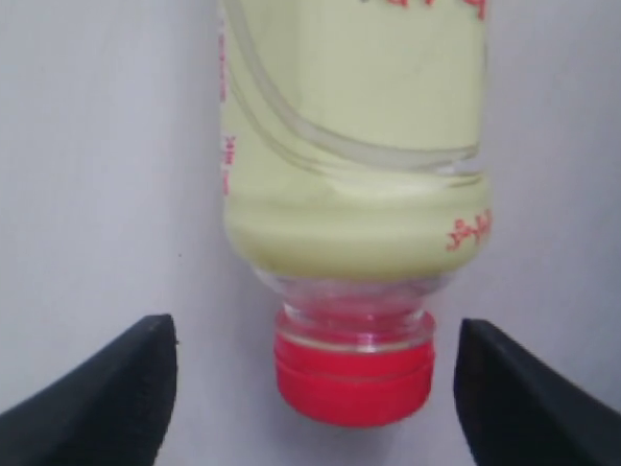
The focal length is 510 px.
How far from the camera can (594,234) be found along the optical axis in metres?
0.141

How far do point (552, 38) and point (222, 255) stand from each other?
113mm

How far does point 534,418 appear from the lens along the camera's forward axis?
84 millimetres

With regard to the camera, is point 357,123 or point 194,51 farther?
point 194,51

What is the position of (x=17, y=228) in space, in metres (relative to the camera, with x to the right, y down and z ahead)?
(-0.101, -0.002, 0.180)

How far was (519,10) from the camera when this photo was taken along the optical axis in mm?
134

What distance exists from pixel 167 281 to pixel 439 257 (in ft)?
0.335

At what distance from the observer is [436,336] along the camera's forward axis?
0.510 feet

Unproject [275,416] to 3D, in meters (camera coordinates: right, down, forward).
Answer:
(-0.012, 0.060, 0.172)

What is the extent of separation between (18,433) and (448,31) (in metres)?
0.094

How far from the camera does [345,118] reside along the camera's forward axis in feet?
0.308

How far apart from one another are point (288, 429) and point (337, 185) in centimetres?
10.7

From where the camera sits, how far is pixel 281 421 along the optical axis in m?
0.172

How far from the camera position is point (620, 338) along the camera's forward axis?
0.474ft

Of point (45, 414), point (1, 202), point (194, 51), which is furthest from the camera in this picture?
point (1, 202)

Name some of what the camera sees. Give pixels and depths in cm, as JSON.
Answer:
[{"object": "red cap", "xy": [355, 379], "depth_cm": 10.8}]

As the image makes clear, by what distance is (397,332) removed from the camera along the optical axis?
4.40 inches

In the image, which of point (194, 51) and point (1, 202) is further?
point (1, 202)
